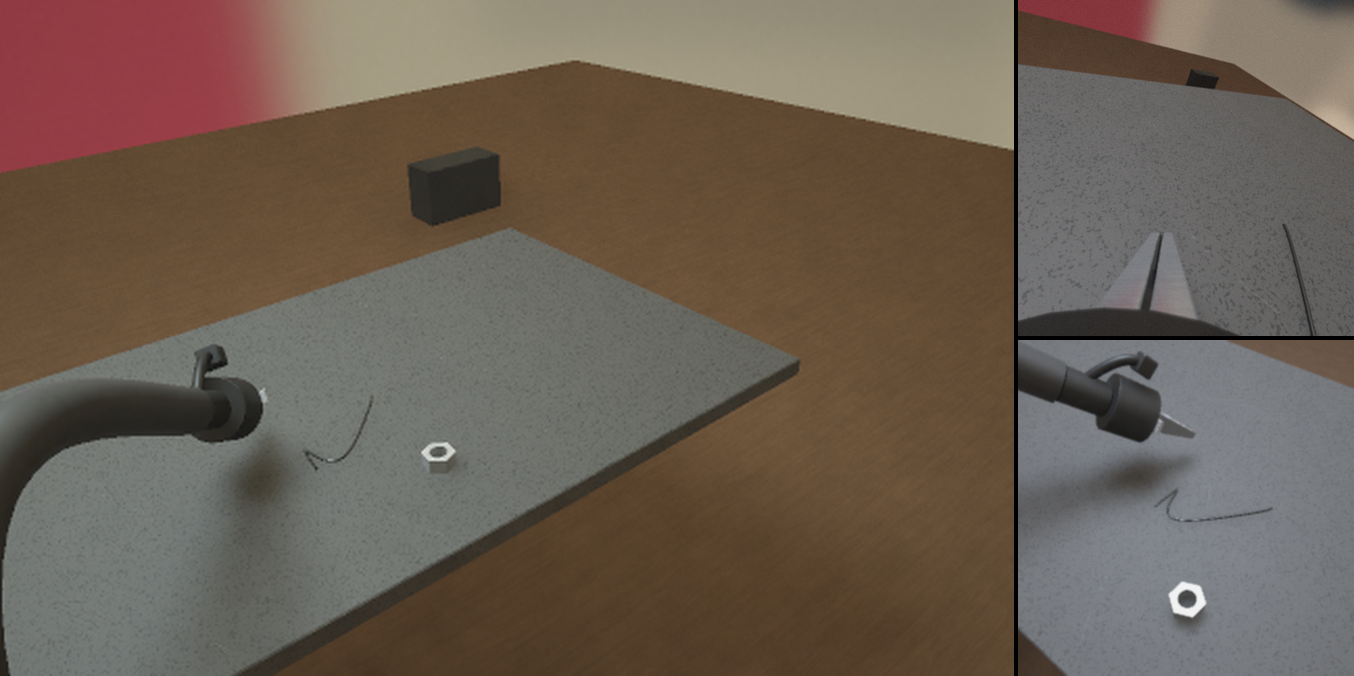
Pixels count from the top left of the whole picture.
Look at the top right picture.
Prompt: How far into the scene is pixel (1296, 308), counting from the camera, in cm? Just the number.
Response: 15.8

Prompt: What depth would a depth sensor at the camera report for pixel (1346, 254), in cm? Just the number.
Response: 22.3

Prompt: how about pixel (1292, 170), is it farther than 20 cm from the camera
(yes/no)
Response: yes

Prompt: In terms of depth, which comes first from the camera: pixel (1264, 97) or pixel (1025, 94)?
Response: pixel (1025, 94)

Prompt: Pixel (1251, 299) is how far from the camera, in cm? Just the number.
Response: 15.1

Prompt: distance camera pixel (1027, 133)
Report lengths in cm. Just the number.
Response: 19.5

